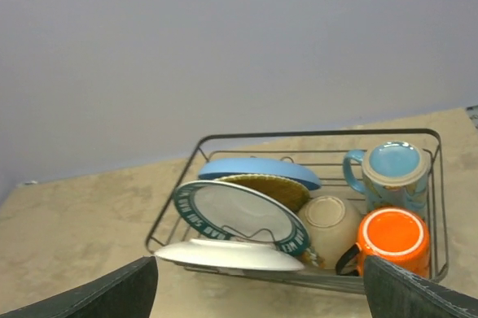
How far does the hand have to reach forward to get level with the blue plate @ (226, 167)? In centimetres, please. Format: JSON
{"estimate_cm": 28.8}
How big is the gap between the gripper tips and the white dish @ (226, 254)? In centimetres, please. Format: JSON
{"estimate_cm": 27.1}
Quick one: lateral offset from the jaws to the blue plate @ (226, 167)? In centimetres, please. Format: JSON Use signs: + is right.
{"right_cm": -4.4}
